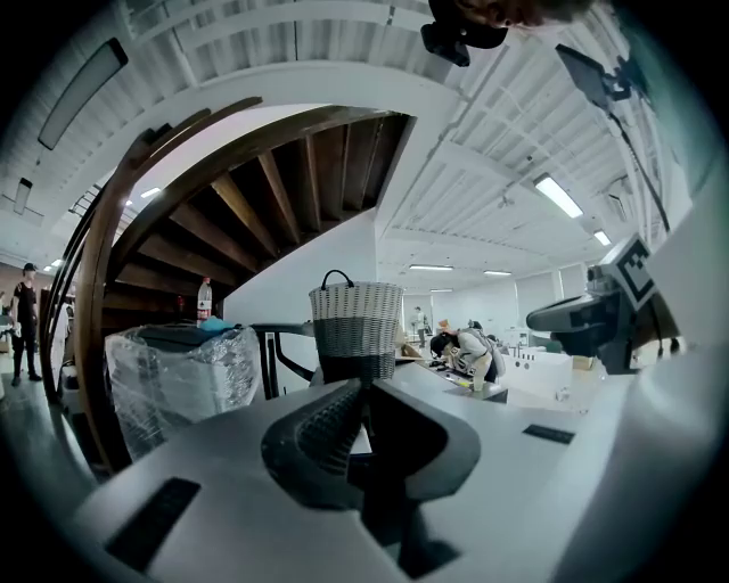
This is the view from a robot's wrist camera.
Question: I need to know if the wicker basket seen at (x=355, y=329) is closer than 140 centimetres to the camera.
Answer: yep

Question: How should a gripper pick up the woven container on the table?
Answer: Lift it gently by its top handle.

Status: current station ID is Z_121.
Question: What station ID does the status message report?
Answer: The reported station ID is Z_121.

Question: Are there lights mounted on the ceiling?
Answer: Yes, several lights are mounted on the ceiling.

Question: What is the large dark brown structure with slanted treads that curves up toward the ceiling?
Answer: It is a curved staircase.

